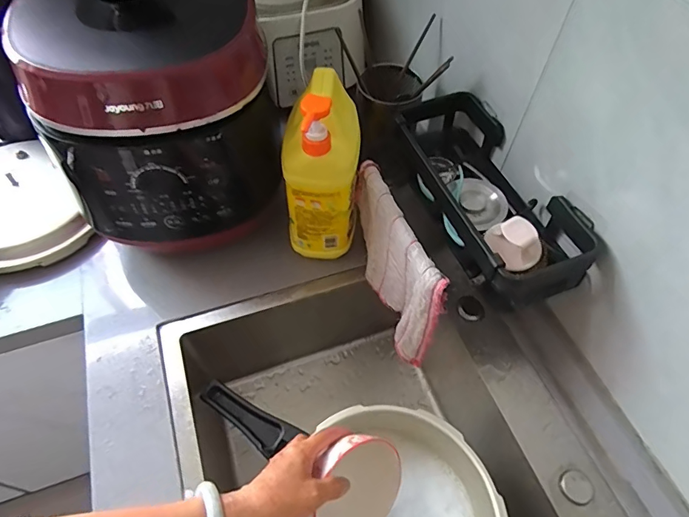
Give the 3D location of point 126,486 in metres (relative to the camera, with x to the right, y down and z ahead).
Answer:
(-0.242, 0.253, 0.503)

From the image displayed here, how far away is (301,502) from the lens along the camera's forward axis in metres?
0.412

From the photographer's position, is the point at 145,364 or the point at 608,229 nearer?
the point at 608,229

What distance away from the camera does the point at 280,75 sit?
2.612ft

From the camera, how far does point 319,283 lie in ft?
2.179

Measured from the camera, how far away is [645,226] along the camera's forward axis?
436mm

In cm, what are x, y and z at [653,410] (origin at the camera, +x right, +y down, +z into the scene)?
(32.5, 16.0, 47.7)

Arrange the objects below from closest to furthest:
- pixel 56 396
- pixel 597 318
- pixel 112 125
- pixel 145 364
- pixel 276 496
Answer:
pixel 276 496, pixel 112 125, pixel 597 318, pixel 145 364, pixel 56 396

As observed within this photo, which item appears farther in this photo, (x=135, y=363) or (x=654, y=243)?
(x=135, y=363)

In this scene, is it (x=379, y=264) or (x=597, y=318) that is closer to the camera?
(x=597, y=318)

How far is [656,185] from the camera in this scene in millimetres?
415

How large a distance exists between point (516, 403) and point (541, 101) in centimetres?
36.7

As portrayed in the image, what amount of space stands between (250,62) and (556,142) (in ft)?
1.192

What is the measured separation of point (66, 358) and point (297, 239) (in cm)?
49.0

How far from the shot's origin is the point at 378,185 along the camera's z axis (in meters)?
0.566

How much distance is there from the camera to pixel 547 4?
1.536 ft

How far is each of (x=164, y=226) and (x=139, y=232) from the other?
35mm

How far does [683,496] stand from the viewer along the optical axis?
46.3 centimetres

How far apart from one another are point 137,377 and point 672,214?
611 mm

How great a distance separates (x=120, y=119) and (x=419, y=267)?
0.343 meters

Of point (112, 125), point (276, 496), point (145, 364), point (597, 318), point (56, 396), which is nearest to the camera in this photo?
point (276, 496)

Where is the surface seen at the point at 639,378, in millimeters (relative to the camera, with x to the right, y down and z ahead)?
(314, 128, 483)

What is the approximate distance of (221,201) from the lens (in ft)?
1.864
